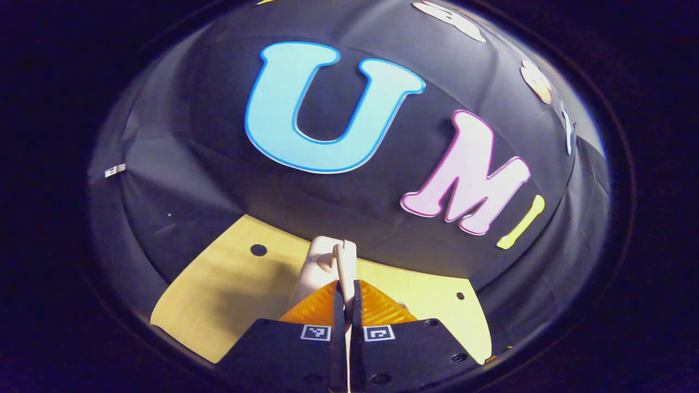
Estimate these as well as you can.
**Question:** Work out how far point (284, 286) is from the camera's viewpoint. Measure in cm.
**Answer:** Roughly 42.5 centimeters

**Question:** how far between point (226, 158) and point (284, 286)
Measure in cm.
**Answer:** Roughly 43.7 centimeters

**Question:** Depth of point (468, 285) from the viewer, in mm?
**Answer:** Roughly 640 millimeters

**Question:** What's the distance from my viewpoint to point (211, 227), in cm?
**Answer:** Roughly 52.8 centimeters

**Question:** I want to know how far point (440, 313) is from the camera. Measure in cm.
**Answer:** Roughly 46.3 centimeters

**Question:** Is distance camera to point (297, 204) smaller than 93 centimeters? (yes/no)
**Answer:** Yes

